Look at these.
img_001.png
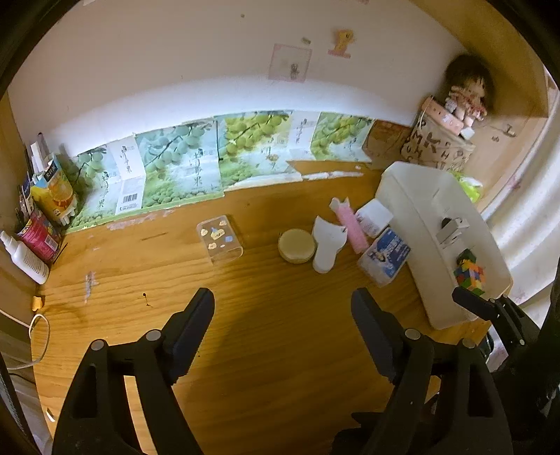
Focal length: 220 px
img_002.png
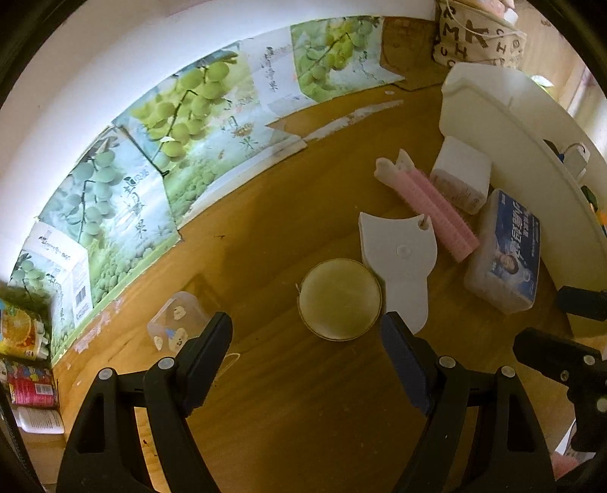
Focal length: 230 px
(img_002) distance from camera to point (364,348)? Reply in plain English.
Somewhere near 5.6 in.

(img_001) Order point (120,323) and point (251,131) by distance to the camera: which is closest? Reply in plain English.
Looks like point (120,323).

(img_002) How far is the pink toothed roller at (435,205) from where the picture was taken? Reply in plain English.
5.9 in, roughly.

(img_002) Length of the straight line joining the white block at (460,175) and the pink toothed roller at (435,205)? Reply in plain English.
They're about 1.5 in apart.

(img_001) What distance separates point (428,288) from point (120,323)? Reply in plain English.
Roughly 17.8 in.

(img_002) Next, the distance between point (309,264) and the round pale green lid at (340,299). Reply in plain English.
Straight line: 1.6 in.

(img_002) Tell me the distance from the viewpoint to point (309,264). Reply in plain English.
It's about 6.7 in away.

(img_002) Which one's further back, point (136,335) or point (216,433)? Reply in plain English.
Looks like point (136,335).

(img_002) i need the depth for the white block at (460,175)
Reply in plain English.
Its depth is about 5.9 in.

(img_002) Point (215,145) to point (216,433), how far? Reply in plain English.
I get 11.4 in.

